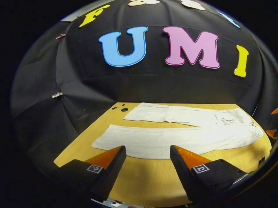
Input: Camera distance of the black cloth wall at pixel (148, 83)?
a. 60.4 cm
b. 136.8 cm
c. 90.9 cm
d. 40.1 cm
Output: a
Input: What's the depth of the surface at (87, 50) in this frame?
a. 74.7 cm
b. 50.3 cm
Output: b
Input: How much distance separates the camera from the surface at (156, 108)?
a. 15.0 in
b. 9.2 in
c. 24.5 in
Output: c
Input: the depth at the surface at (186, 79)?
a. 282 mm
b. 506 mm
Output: b
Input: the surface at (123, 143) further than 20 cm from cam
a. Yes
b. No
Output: a
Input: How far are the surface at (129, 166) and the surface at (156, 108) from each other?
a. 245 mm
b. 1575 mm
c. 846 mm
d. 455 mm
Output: d
